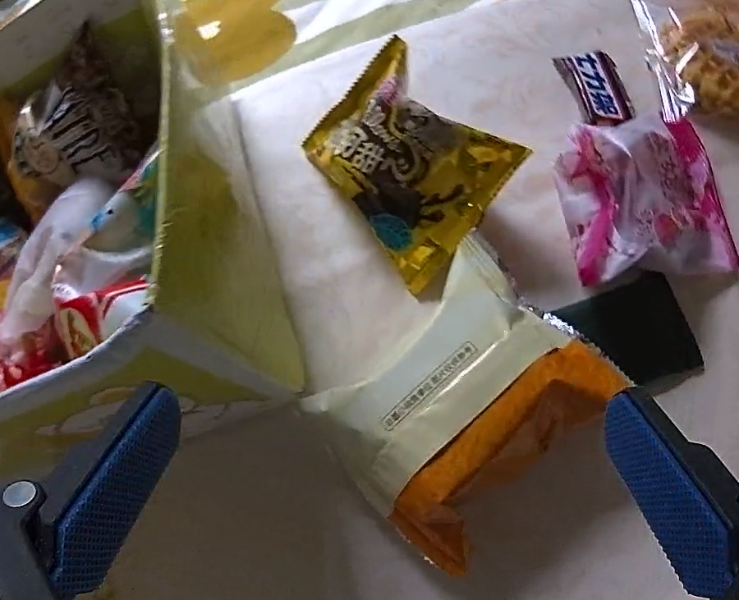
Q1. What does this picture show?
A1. A gripper with two blue-padded jaws is over a pale surface scattered with wrapped snacks, beside an open box holding more packets.

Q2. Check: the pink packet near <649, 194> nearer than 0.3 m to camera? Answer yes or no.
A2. Yes.

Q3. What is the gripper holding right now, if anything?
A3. Nothing, its jaws are open

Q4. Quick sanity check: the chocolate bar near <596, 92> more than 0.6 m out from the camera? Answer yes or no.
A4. No.

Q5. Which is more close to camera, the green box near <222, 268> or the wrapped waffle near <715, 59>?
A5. The green box.

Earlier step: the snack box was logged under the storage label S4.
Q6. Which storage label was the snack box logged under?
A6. The snack box was logged under the label S4.

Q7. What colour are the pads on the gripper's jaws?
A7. The pads on the gripper's jaws are blue.

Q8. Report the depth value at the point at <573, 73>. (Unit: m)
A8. 0.264 m.

